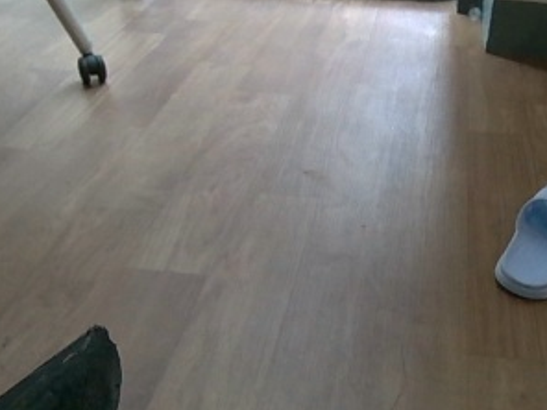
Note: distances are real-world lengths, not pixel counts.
What is the direct line distance between the spot at pixel (281, 61) and the spot at pixel (438, 252)?
Roughly 70.5 centimeters.
How far away does the spot at pixel (383, 375) sit from the point where this was shot?
Roughly 76.8 centimeters.
Which sits closer to the camera, the spot at pixel (438, 252) or the spot at pixel (133, 163), in this frame?
The spot at pixel (438, 252).
how far past the spot at pixel (82, 379) is the spot at pixel (287, 200), depth-wise
Roughly 98.0 centimeters.
i need the depth for the spot at pixel (281, 61)
Roughly 152.2 centimeters.
What is the direct line distance between the spot at pixel (287, 200) and the spot at pixel (383, 375)?
Roughly 36.7 centimeters.
